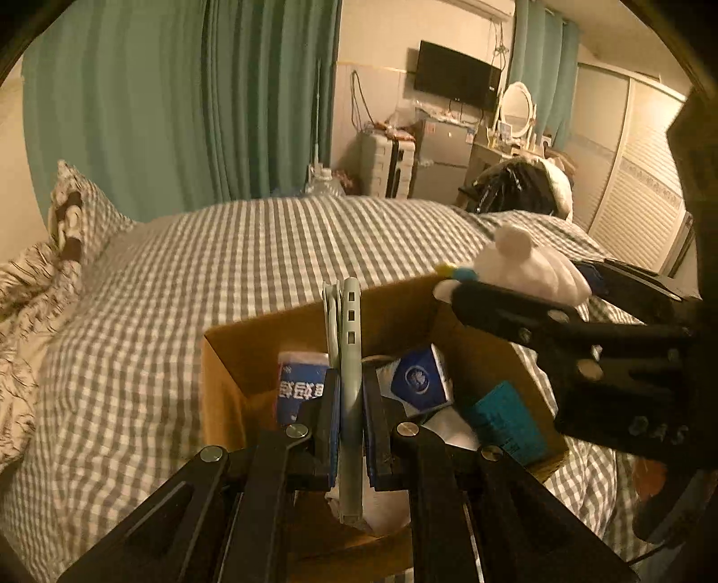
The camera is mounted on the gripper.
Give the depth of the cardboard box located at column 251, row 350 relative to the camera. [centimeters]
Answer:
About 20.9 cm.
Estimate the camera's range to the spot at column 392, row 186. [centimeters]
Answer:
Estimated at 163.5 cm.
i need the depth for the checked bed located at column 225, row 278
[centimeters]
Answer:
Approximately 35.2 cm.
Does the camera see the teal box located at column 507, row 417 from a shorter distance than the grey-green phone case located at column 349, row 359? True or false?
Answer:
false
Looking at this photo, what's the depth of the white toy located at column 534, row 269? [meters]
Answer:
Looks like 0.085 m.
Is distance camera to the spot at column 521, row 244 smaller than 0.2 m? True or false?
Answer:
true
